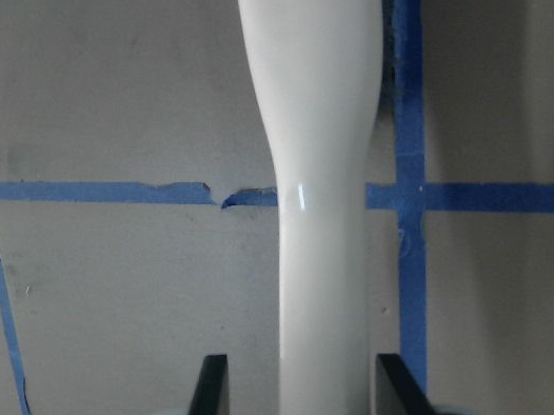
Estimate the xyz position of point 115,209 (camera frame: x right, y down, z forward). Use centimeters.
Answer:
(-7.8, 0.1, 23.4)

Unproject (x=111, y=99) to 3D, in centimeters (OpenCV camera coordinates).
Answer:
(-7.5, -4.9, 22.0)

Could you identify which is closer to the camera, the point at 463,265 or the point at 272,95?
the point at 272,95

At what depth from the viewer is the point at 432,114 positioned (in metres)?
0.165

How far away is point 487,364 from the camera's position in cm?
17.8

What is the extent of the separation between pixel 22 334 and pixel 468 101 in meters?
0.272

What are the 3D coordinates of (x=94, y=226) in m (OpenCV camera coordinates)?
(-0.091, 0.010, 0.242)

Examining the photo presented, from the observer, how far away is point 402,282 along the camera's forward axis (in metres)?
0.183

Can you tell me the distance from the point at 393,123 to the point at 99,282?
168 millimetres

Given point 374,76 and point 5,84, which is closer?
point 374,76

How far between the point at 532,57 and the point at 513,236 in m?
0.057

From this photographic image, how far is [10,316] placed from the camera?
288mm

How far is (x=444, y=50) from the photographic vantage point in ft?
0.523

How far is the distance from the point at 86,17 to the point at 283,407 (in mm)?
184

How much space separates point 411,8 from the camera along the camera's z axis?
0.160 meters

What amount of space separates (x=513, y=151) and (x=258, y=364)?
137 mm

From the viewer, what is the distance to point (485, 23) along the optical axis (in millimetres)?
153

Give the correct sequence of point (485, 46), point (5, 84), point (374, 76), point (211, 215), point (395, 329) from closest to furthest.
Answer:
point (374, 76)
point (485, 46)
point (395, 329)
point (211, 215)
point (5, 84)

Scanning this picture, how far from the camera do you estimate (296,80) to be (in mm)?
121

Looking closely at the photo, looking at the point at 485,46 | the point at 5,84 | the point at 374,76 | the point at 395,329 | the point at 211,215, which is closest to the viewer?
the point at 374,76

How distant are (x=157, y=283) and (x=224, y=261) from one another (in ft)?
0.136

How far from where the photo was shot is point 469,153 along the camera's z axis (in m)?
0.164

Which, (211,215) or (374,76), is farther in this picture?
(211,215)
